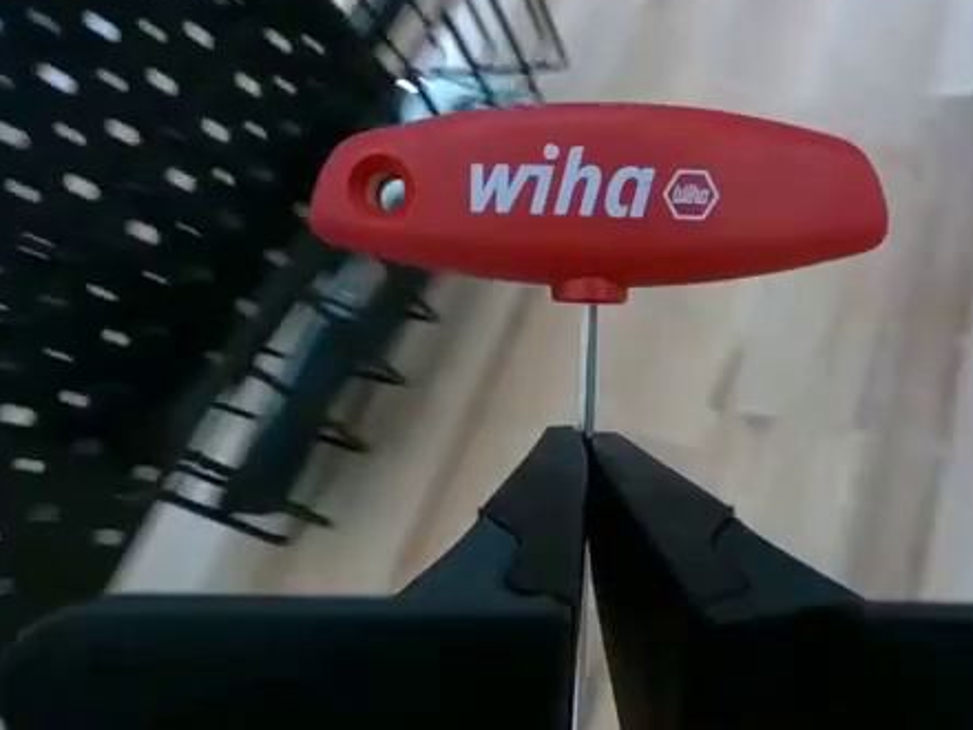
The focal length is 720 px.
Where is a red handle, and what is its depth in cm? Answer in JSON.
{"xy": [595, 200], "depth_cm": 9.1}
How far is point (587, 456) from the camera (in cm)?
9.4
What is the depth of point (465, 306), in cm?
29.3
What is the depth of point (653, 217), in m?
0.09
